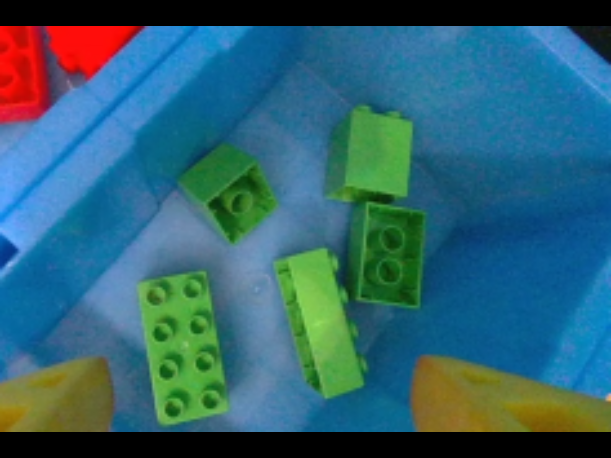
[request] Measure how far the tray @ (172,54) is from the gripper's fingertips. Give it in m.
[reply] 0.090
